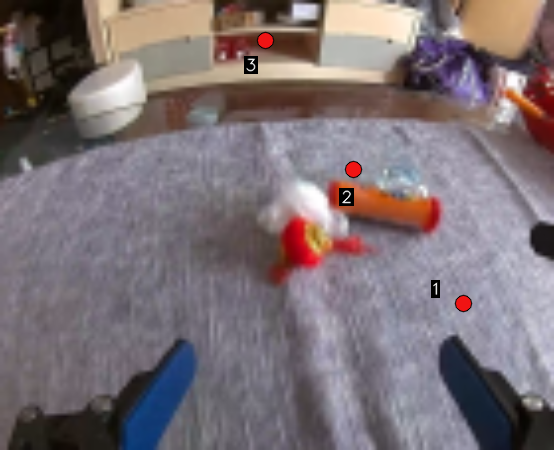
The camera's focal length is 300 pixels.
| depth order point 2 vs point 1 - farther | point 2 |
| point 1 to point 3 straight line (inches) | 66.4 |
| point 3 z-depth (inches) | 57.5 |
